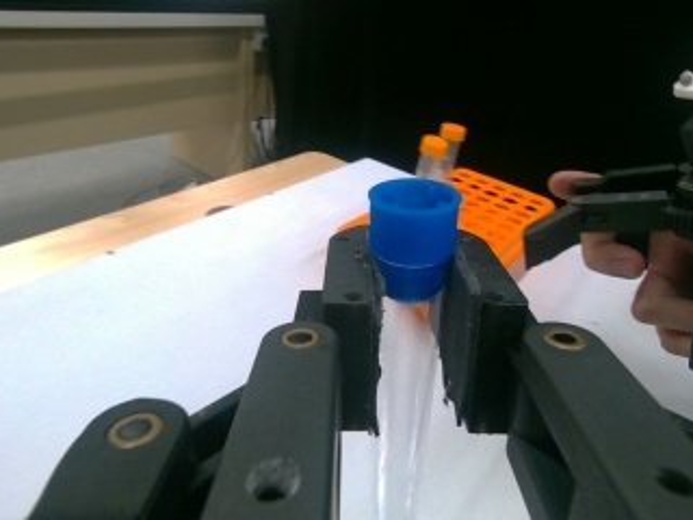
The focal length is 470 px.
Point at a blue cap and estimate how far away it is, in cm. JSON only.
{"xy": [421, 243], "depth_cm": 9.2}
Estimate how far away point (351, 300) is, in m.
0.081
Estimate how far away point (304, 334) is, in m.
0.075
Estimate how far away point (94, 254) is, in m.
0.446
